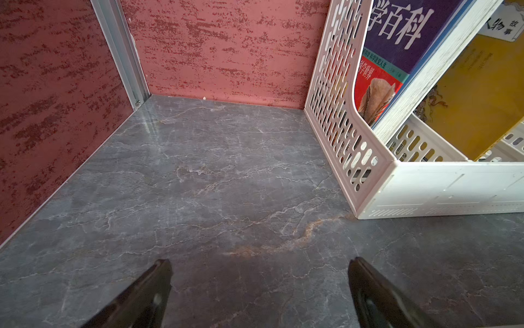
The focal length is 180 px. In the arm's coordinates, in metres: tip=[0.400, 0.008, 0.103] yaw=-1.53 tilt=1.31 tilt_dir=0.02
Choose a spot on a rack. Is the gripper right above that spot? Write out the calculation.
Rack: pixel (340, 136)
Where the gripper would land: (250, 312)
Offset right in the picture ≈ 0.121 m
Offset up in the picture ≈ 0.187 m
Picture right, in the arm's axes = (cos(yaw), sin(yaw)) = (cos(-1.53), sin(-1.53)) = (0.041, -0.999)
Picture up, in the arm's axes = (-sin(yaw), cos(yaw)) = (0.999, 0.041)
Move = offset right × picture right + offset up × picture up = 0.121 × (0.041, -0.999) + 0.187 × (0.999, 0.041) = (0.192, -0.113) m
Goal = tip + move = (0.400, 0.008) + (0.192, -0.113) = (0.592, -0.105) m
Length of the move = √(0.192² + (-0.113)²) = 0.223 m
Lined up (within 0.02 m)? 0.223 ≥ 0.02, so no
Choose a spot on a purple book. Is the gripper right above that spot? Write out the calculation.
Purple book: pixel (397, 37)
Where the gripper would land: (250, 312)
Offset right in the picture ≈ 0.146 m
Offset up in the picture ≈ 0.203 m
Picture right, in the arm's axes = (cos(yaw), sin(yaw)) = (cos(-1.53), sin(-1.53)) = (0.041, -0.999)
Picture up, in the arm's axes = (-sin(yaw), cos(yaw)) = (0.999, 0.041)
Move = offset right × picture right + offset up × picture up = 0.146 × (0.041, -0.999) + 0.203 × (0.999, 0.041) = (0.209, -0.138) m
Goal = tip + move = (0.400, 0.008) + (0.209, -0.138) = (0.609, -0.130) m
Length of the move = √(0.209² + (-0.138)²) = 0.250 m
Lined up (within 0.02 m)? 0.250 ≥ 0.02, so no
